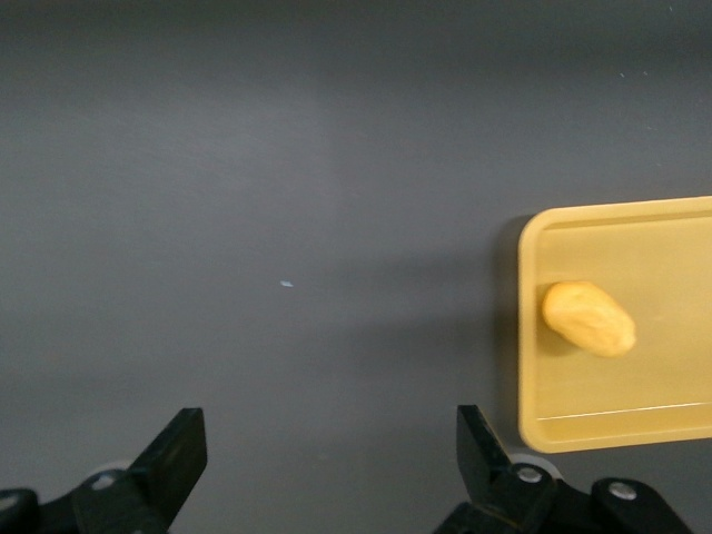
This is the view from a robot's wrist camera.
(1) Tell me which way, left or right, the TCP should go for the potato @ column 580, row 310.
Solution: right
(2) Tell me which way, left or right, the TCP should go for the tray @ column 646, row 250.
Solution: right
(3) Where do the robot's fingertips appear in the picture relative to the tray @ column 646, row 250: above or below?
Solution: below
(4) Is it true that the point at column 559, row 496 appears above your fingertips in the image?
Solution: no
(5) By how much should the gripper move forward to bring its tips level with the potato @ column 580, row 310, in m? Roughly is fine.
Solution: 0.25 metres
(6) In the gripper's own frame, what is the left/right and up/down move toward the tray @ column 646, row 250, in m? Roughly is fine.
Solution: right by 0.32 metres and up by 0.06 metres
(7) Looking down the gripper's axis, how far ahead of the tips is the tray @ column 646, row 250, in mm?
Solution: 297 millimetres
